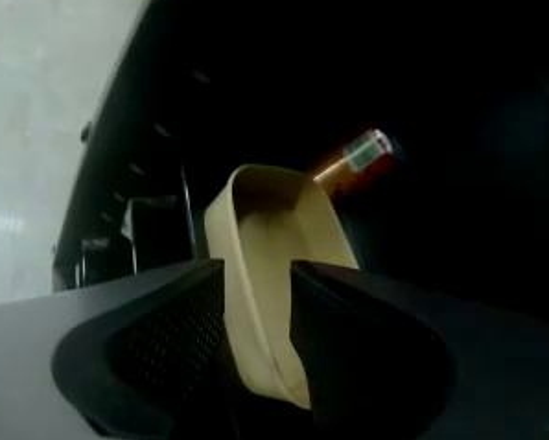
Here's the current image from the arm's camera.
- From where this photo was taken, how far away is pixel (17, 212)? Answer in cm. Roughly is fine.
- 57 centimetres
- Pick the farther one: pixel (382, 148) or pixel (34, 87).
- pixel (34, 87)
- What's the depth of pixel (21, 190) in this frame? Answer in cm. Roughly is fine.
- 59 centimetres
- Could you estimate how far pixel (70, 48) is from the camera? Answer in cm. Roughly is fine.
- 76 centimetres
- Between pixel (50, 185) and pixel (133, 41), which is nearer the lens?
- pixel (133, 41)
- Between pixel (133, 41) and pixel (34, 87), how far is it? Answer in cm. Roughly is fine.
- 88 centimetres
- So how far is pixel (17, 212) from pixel (50, 185)? Answer in cm. Roughly is fine.
- 12 centimetres
